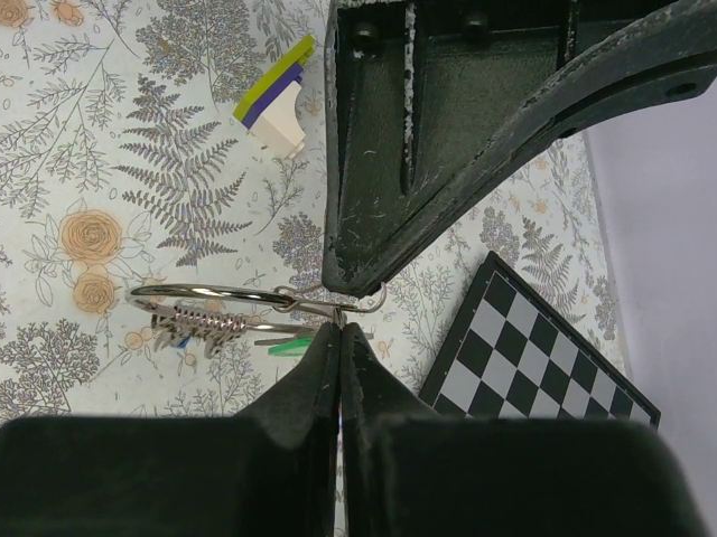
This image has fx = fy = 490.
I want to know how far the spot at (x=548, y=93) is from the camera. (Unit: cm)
That's 11.6cm.

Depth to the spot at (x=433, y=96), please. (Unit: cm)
I'd say 13.4cm.

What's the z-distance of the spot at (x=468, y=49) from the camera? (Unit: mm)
I'd estimate 131mm.

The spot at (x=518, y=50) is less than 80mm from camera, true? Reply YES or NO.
NO

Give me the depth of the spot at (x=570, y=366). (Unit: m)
Maybe 0.529m.

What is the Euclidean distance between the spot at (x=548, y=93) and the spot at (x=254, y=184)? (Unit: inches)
Roughly 12.7in.

